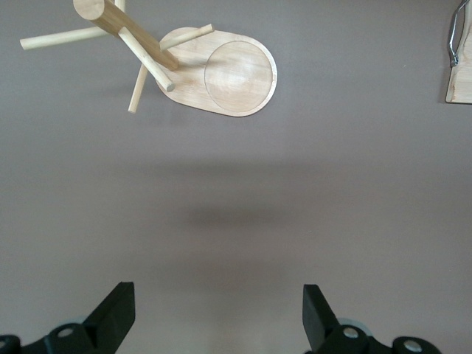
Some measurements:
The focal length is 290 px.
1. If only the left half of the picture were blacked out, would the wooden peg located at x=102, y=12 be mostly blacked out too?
Yes
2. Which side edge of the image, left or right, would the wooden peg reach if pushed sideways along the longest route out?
Right
